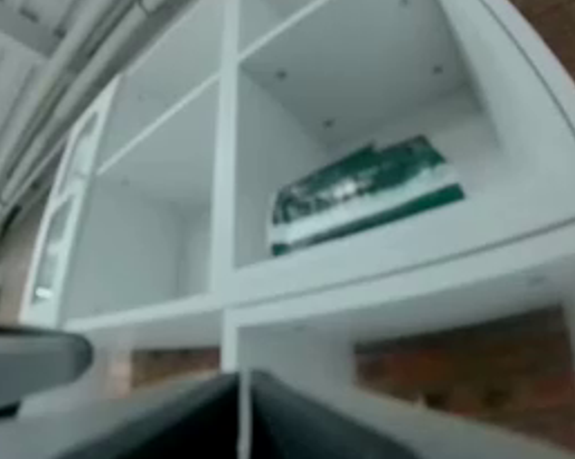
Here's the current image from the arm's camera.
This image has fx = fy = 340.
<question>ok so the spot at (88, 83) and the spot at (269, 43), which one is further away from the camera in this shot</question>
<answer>the spot at (88, 83)</answer>
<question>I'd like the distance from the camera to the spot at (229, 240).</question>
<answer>~30.9 cm</answer>
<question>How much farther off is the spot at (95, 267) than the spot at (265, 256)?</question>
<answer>~23.3 cm</answer>
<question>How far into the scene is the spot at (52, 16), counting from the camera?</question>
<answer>~137.4 cm</answer>
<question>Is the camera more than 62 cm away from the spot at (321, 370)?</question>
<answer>no</answer>
